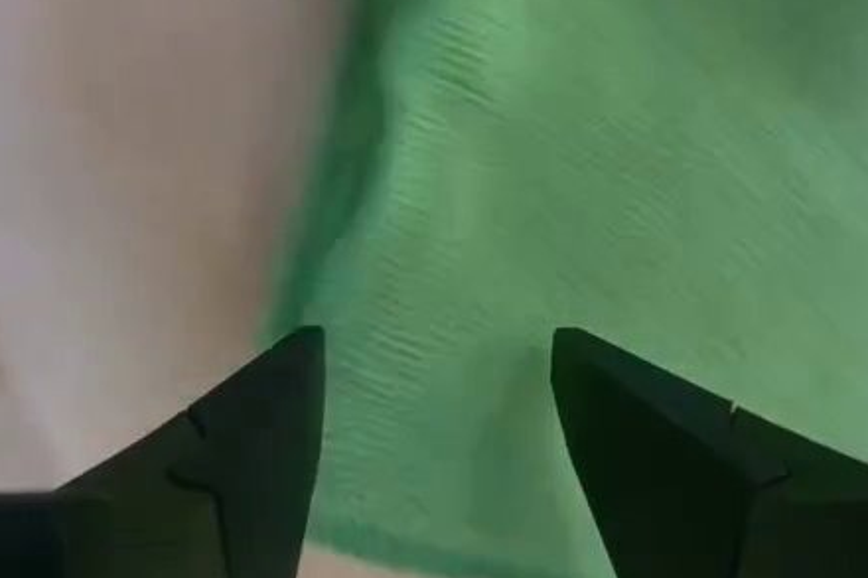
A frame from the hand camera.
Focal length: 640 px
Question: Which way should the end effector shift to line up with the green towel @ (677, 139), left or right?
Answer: right

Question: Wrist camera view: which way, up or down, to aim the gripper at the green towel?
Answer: up

